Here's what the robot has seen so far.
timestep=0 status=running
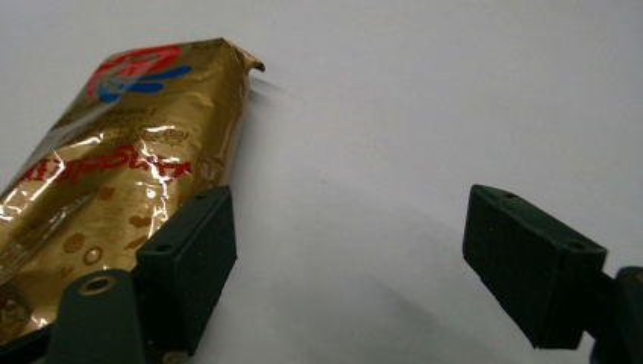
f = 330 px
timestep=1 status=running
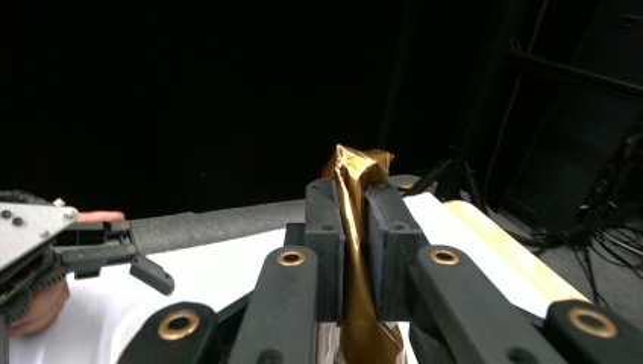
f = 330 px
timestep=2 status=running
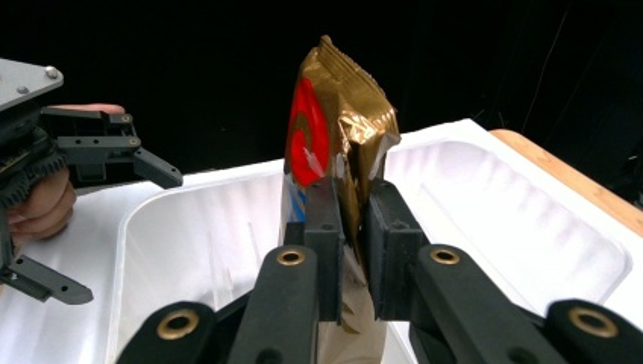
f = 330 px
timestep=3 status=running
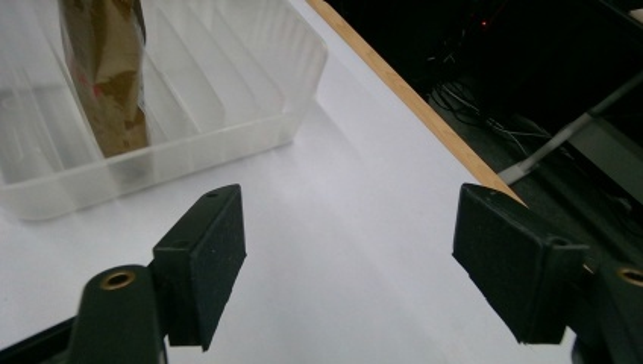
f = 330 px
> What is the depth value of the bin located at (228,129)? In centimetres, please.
Approx. 23.2 cm
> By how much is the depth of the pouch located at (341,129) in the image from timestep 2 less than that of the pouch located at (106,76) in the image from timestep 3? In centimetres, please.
7.2 cm
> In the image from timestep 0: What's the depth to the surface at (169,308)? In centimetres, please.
Approx. 6.5 cm
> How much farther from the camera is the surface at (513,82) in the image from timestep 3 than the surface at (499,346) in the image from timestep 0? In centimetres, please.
143.3 cm
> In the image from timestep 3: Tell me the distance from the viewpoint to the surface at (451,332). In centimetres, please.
Approx. 25.6 cm
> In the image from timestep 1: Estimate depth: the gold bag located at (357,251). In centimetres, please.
Approx. 8.8 cm
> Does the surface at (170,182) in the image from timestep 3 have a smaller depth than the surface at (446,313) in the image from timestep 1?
No
